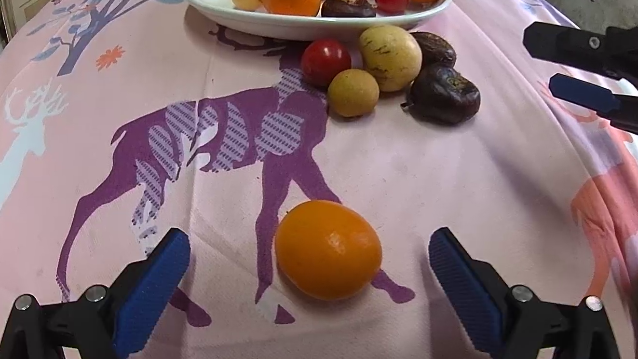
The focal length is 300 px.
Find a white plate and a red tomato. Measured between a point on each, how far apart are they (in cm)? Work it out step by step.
White plate: pixel (306, 26), depth: about 17.2 cm
Red tomato: pixel (325, 57), depth: about 16.7 cm
Difference across the image: about 2.5 cm
Depth difference = 17.2 - 16.7 = 0.5 cm
Straight-line distance = sqrt(difference across the image^2 + depth difference^2) = sqrt(2.5^2 + 0.5^2) = 2.5 cm
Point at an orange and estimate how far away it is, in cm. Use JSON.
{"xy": [327, 248], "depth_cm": 9.5}
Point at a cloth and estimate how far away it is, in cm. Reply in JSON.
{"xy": [126, 117], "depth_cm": 17.3}
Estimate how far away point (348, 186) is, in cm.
14.3
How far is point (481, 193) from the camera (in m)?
0.138
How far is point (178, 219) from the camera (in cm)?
13.2
